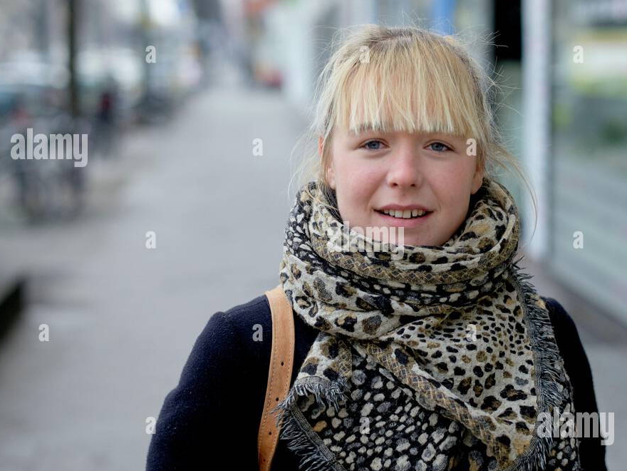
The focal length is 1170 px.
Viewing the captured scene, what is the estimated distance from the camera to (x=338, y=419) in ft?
6.11

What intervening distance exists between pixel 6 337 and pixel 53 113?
13121 millimetres

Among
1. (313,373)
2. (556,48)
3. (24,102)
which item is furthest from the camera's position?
(24,102)

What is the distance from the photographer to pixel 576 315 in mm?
8680

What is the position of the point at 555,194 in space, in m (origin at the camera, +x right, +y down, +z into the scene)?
(2.14, -0.36, 10.34)

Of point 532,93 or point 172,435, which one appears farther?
point 532,93

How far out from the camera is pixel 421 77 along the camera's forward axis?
6.18ft

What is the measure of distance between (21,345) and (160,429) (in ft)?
21.8

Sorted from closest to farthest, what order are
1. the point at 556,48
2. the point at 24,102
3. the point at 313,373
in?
the point at 313,373
the point at 556,48
the point at 24,102

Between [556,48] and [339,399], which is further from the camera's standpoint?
[556,48]

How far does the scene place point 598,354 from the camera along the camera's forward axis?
7.52 metres

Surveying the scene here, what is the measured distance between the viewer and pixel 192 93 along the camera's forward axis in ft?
203

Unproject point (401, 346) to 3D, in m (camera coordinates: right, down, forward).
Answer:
(0.14, 0.18, 1.86)

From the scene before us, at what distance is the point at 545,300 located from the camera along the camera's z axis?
6.95 ft

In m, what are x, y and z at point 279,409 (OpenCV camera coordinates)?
(-0.05, 0.27, 1.85)

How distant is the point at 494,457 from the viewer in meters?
1.86

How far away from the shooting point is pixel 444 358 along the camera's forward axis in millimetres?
1850

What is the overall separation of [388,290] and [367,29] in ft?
1.53

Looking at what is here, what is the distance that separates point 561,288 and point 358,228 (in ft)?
26.0

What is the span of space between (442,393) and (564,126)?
8468 mm

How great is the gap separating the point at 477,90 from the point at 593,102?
24.1 ft

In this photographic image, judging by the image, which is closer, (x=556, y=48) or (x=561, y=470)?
(x=561, y=470)

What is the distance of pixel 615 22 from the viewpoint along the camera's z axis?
8.33m
